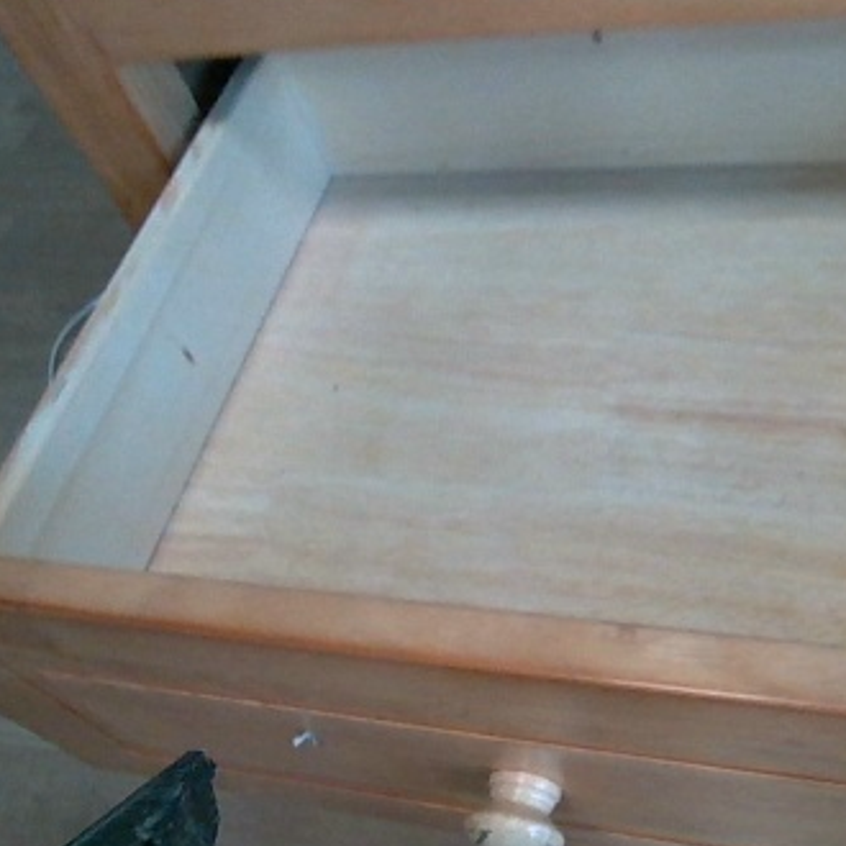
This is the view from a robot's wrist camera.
2.7 in forward along the gripper axis — would that still leave it short of the drawer @ [608, 655]? Answer: yes
